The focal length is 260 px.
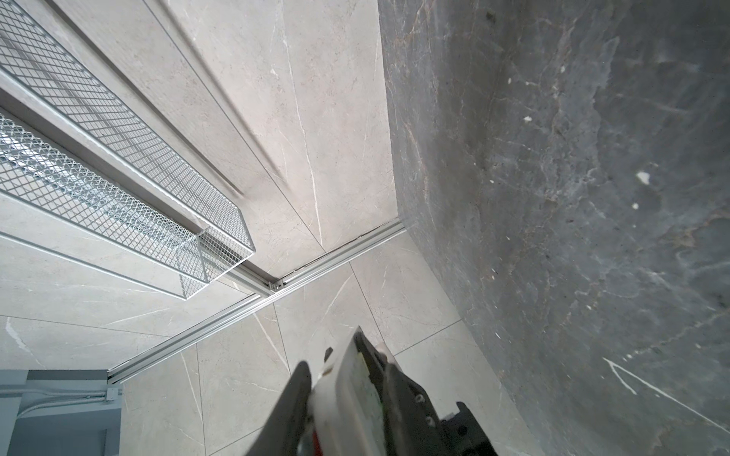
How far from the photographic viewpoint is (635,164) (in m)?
0.13

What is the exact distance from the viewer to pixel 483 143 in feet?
0.74

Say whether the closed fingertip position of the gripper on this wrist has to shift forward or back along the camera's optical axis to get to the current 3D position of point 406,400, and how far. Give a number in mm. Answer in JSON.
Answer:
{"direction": "back", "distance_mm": 22}

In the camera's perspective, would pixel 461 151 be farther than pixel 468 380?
No

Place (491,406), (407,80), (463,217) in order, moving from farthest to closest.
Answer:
(491,406), (463,217), (407,80)

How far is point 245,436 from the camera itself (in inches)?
24.28

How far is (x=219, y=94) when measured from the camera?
327 millimetres

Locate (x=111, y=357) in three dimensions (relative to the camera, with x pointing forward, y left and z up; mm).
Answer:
(681, 637, -323)

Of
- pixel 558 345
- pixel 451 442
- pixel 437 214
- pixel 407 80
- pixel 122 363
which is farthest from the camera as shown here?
pixel 122 363

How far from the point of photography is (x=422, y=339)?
628 mm

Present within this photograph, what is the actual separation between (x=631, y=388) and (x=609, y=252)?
4.43 inches

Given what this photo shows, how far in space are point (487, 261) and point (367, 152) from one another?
0.30 meters

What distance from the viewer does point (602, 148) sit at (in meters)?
0.14

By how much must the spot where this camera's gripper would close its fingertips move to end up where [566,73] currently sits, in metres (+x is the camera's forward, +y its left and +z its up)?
(0.042, -0.117, 0.129)

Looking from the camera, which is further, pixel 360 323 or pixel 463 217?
pixel 360 323

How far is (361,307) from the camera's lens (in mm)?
694

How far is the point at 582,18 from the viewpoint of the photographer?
12.0 centimetres

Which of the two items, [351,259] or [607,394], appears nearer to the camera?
[607,394]

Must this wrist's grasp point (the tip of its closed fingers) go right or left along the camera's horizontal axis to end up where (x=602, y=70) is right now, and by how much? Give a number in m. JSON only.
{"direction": "right", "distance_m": 0.121}

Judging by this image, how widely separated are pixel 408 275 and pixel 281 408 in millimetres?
659

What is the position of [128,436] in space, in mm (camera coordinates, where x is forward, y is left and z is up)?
(671, 582, -513)

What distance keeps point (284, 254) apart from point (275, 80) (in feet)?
1.35

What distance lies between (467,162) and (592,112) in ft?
0.42

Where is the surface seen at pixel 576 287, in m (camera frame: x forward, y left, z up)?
(0.197, -0.175, -0.042)

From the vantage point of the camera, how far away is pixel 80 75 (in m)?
0.24

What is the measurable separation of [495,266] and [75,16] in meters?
0.48

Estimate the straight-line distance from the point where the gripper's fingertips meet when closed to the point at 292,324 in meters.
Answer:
0.67
